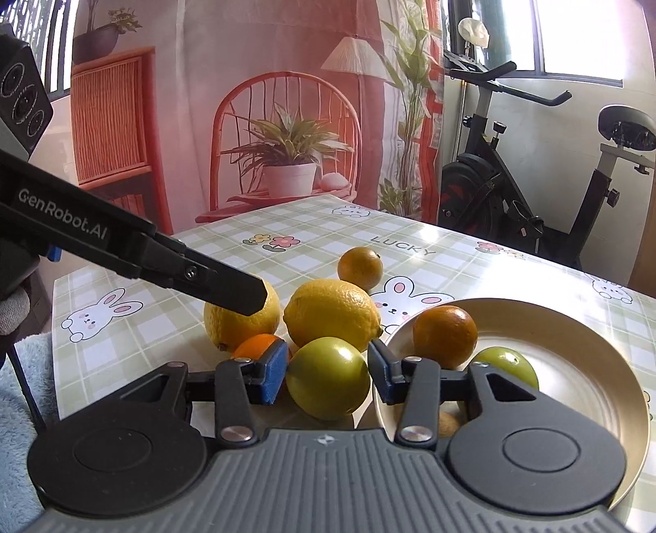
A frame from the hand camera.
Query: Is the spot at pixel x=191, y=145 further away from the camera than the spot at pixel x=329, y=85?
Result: No
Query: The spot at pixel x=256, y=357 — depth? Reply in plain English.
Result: Depth: 0.154 metres.
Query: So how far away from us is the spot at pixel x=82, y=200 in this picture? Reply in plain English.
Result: About 0.066 metres.
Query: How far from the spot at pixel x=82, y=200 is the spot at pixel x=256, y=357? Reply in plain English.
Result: Around 0.115 metres.
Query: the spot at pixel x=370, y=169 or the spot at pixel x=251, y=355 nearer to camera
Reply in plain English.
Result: That would be the spot at pixel x=251, y=355.
